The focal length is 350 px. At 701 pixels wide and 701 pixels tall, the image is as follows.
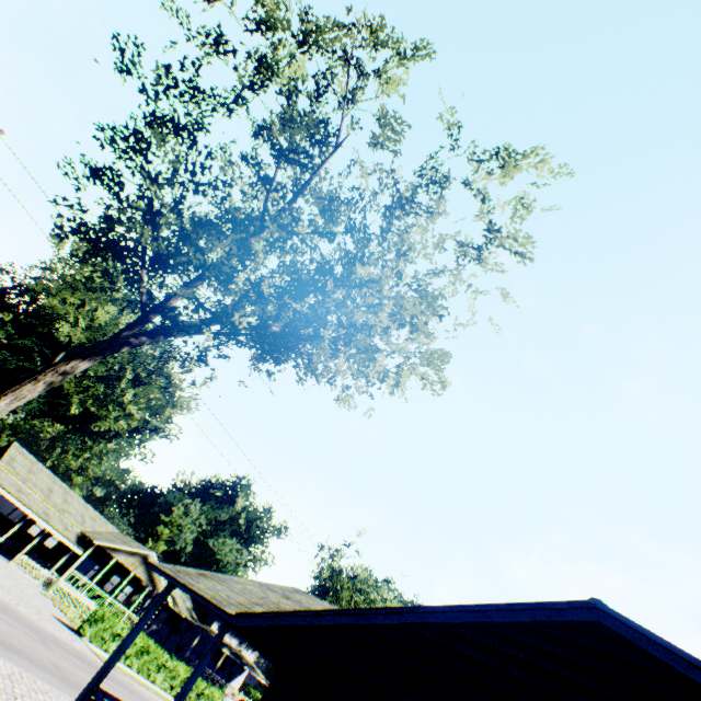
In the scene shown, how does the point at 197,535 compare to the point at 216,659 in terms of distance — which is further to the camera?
the point at 197,535

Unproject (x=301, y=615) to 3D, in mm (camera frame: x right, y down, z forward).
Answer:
(-925, 5020, 6652)

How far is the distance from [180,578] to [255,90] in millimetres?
13106

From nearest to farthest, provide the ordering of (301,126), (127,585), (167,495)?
1. (301,126)
2. (127,585)
3. (167,495)

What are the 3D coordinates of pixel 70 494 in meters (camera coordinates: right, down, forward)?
(-31.21, 16.07, 39.09)

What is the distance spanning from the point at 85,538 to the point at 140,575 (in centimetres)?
690

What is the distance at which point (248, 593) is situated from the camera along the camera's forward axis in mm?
9914

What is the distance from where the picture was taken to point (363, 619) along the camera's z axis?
613cm

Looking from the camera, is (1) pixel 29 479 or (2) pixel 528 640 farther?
(1) pixel 29 479

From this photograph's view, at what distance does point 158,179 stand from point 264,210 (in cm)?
338

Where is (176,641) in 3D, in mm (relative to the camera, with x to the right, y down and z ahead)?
(-21949, 36766, 44312)

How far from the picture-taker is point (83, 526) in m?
36.4

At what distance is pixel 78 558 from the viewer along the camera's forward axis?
35.2m

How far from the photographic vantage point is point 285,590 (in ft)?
40.1

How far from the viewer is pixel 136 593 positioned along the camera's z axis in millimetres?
39531

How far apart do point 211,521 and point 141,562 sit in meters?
36.9

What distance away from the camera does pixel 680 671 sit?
405cm

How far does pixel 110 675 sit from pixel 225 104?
99.9ft

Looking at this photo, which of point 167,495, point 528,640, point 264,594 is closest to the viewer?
point 528,640

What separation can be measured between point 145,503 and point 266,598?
7499 centimetres

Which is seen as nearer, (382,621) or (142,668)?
(382,621)

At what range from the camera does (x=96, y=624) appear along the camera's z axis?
24.9m

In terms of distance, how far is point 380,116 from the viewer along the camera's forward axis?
1188cm
